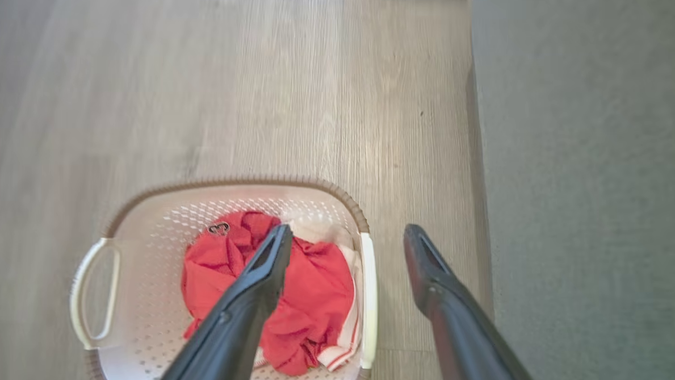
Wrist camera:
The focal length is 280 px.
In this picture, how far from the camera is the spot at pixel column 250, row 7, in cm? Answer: It's about 57.8 cm away.
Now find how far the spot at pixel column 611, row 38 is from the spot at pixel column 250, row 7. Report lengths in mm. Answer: That's roughly 629 mm.
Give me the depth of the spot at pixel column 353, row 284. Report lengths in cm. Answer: I'd say 33.5 cm.
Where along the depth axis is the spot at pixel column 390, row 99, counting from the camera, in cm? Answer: Roughly 46.8 cm from the viewpoint.
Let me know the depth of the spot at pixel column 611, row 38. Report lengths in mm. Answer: Its depth is about 132 mm.
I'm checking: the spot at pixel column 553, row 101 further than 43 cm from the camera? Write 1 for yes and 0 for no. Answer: 0
